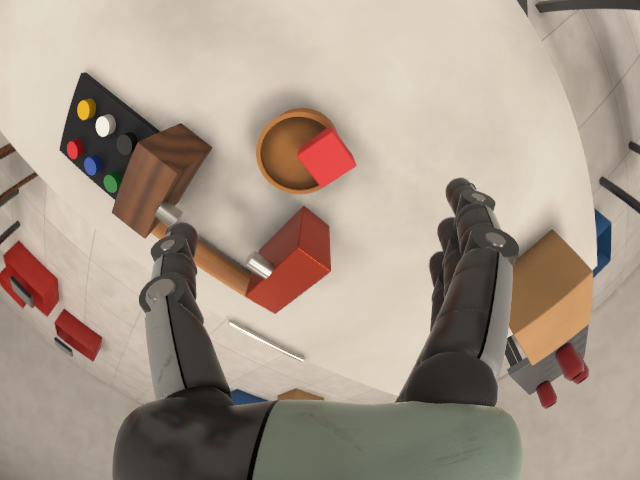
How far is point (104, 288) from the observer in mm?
1727

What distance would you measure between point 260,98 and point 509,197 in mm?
475

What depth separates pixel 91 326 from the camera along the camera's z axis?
2137mm

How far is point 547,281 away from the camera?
40.3 centimetres

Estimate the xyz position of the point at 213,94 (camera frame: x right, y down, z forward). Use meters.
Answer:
(-0.158, -0.216, 0.327)

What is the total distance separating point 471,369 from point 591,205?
2.505ft

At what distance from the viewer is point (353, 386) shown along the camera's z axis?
2.474 m

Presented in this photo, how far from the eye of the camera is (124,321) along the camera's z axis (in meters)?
1.979

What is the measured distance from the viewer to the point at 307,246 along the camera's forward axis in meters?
0.352

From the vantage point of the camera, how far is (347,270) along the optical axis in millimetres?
514

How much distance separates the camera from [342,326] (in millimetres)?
617

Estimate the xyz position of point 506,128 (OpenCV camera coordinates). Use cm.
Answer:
(31.7, -18.9, 34.1)

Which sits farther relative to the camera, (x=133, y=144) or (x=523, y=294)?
(x=523, y=294)

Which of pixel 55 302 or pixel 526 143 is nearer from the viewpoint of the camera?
pixel 526 143

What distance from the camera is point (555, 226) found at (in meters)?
0.446

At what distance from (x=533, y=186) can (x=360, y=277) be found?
0.409 m

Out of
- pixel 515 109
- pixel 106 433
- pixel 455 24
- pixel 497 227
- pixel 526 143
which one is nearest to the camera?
pixel 497 227

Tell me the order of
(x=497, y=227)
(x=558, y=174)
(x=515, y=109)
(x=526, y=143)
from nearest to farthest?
(x=497, y=227), (x=515, y=109), (x=526, y=143), (x=558, y=174)

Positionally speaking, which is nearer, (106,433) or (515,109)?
(515,109)

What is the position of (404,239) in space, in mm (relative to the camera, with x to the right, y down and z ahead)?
(157, -1, 471)

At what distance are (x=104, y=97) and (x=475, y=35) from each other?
1.978ft

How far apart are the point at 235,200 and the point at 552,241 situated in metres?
0.675

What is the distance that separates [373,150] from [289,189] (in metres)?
0.143
